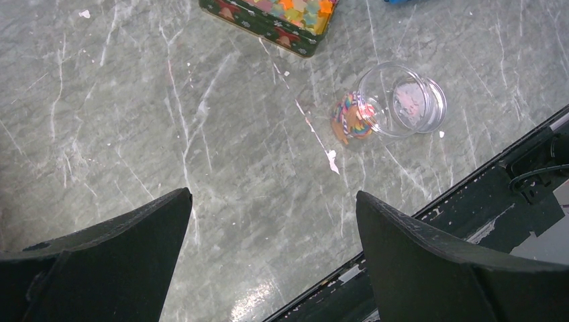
Does the jar lie left or right of the jaws? Tell me briefly.
Easy: right.

Quick check: fingertips to the jar, along the approach axis, how far? No need to be exact. Tell me briefly.
Estimated 10 inches.

